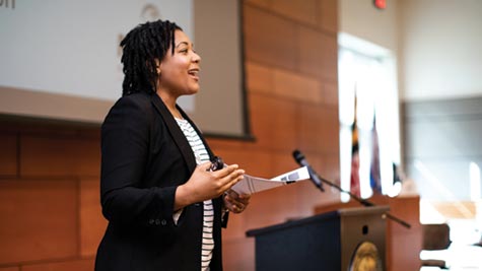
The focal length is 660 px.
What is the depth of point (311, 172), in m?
3.471
